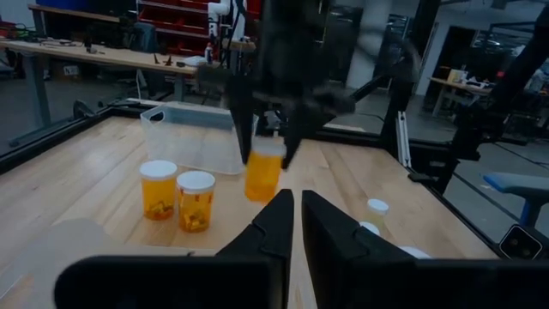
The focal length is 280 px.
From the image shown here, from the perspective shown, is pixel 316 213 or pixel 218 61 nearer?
pixel 316 213

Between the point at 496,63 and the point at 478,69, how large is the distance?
25.5cm

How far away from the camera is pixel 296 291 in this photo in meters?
0.30

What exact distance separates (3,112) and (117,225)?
3.68 m

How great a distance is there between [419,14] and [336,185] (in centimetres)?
46.8

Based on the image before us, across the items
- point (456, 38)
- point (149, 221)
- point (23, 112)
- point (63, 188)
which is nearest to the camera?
point (149, 221)

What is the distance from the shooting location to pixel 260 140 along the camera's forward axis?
33.4 centimetres

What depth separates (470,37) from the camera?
4.42 m

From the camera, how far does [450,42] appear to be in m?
4.49

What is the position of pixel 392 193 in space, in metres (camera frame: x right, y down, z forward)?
(0.226, 0.070, 0.541)

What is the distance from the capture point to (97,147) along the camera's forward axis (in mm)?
539

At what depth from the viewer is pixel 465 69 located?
4.55 m

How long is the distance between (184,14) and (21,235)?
408.9 centimetres

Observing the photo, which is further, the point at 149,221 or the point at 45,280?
the point at 149,221

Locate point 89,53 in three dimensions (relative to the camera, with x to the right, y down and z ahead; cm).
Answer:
(-148.5, -82.5, 218.1)

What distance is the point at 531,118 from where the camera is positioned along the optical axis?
388.7 centimetres

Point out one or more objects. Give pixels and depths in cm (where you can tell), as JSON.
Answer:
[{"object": "clear tub", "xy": [193, 136]}, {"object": "white cap", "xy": [269, 147], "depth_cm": 32.5}]

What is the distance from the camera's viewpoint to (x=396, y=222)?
0.45 m
